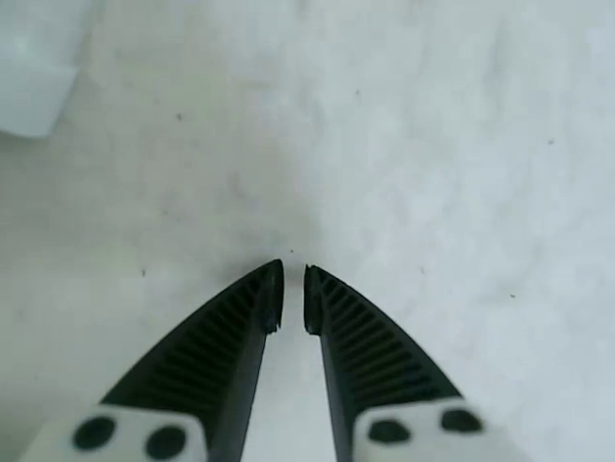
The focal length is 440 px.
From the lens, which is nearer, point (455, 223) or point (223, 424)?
point (223, 424)

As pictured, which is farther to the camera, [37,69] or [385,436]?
[37,69]

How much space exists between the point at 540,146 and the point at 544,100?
1.2 centimetres

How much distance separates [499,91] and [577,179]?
0.115 feet

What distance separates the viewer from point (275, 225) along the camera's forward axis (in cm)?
12.7

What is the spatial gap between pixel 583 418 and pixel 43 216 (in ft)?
0.607

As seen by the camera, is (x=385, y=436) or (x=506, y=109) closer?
(x=385, y=436)

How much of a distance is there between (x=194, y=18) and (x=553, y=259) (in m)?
0.121

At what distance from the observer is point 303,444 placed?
0.154m

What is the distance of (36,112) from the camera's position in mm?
114

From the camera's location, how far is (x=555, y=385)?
146mm

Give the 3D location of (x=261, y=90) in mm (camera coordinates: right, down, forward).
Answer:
(-12, -37, 116)

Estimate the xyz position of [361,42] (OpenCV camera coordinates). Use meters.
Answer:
(0.014, -0.048, 0.113)

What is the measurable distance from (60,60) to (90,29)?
1.1 centimetres

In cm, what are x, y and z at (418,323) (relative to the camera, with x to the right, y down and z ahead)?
(3.5, 2.9, 13.9)

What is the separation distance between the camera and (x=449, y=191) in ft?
0.411

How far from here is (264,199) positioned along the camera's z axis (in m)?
0.124

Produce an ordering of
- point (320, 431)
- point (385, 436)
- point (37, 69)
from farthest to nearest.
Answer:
point (320, 431), point (37, 69), point (385, 436)

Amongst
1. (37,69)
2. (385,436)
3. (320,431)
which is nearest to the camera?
(385,436)

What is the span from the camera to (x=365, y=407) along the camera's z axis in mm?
84

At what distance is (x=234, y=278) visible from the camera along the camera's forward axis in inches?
5.20

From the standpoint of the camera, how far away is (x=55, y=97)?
0.372 feet

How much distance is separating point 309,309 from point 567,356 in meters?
0.090
